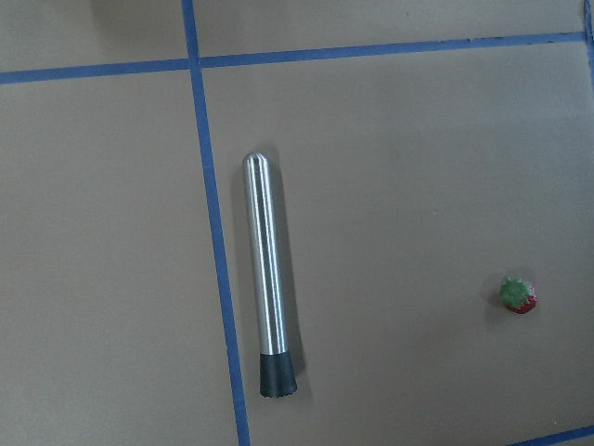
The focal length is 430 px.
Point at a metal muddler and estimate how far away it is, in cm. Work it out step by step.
Pixel: (277, 376)
Opposite edges: (260, 154), (278, 395)
Apparent span = √((278 − 260)² + (395 − 154)²) = 242 px
True span ≈ 20.7 cm
Depth = focal length × true span ÷ apparent span = 430 × 20.7 ÷ 242 = 36.8 cm
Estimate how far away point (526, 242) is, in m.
0.42
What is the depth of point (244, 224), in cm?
38.7
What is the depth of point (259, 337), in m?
0.38
